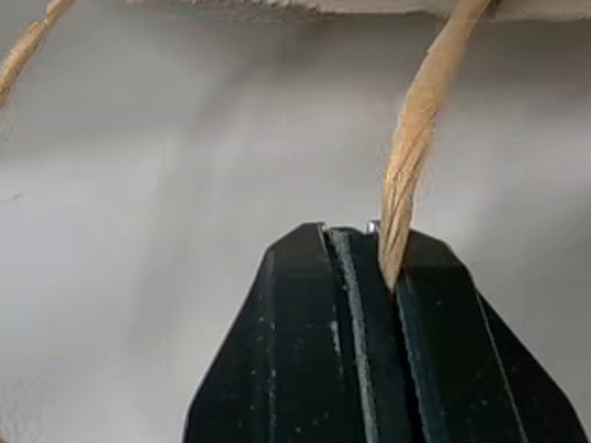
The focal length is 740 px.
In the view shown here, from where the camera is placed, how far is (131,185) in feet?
0.557

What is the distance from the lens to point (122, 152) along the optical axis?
0.572ft

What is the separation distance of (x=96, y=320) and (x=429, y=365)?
0.104 meters

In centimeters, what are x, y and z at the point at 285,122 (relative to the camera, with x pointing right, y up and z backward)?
(-0.2, 2.3, -16.7)

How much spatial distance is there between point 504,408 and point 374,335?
0.042 ft

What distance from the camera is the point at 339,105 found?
164 mm

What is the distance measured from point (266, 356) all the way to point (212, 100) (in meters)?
0.118

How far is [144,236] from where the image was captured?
0.535 feet

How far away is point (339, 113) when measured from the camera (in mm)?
163

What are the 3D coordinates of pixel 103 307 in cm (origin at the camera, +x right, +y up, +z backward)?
(-4.0, -1.8, -15.6)

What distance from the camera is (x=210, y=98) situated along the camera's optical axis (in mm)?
175

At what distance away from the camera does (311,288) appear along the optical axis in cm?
7.2

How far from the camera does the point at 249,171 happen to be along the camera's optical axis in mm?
164

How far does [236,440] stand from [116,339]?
3.79 inches

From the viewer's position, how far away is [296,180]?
159 millimetres

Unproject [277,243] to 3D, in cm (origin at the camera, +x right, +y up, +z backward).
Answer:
(-0.2, -0.2, -7.9)
